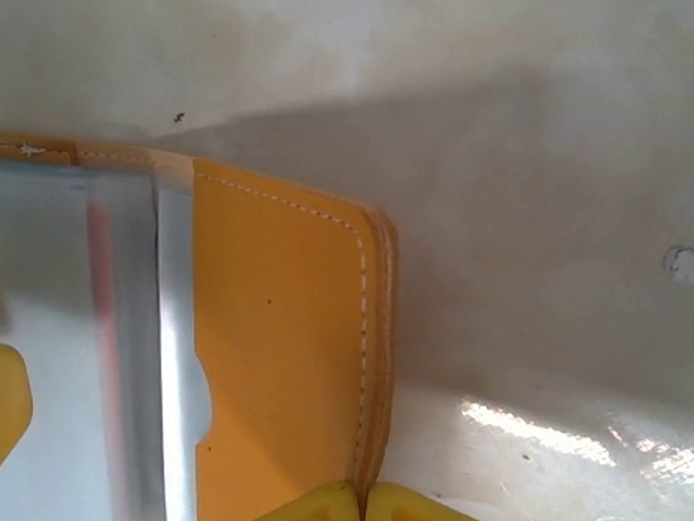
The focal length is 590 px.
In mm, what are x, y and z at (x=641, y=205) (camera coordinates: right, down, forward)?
(51, -10, 101)

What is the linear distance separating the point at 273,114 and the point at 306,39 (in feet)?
0.052

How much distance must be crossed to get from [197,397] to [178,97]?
6.5 centimetres

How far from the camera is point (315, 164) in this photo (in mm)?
121

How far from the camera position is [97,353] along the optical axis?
126 millimetres

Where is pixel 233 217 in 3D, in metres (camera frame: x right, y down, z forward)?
(-0.021, -0.008, 0.112)

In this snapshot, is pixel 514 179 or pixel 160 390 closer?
pixel 514 179

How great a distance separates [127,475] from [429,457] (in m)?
0.069

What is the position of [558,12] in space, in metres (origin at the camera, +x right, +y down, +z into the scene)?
(0.036, -0.042, 0.100)

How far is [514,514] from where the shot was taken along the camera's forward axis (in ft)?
0.396

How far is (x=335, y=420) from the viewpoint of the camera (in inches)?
4.20

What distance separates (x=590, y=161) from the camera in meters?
0.103

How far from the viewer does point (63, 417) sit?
5.26 inches

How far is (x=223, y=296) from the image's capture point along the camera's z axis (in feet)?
0.382

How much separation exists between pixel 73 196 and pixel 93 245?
10mm

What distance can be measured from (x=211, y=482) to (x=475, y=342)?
2.60 inches

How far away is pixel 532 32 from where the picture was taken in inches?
4.03

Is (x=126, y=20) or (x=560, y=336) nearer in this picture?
(x=560, y=336)

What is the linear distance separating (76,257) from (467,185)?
81 mm

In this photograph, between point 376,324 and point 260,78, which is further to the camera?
point 260,78

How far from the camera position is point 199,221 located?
11.7 cm
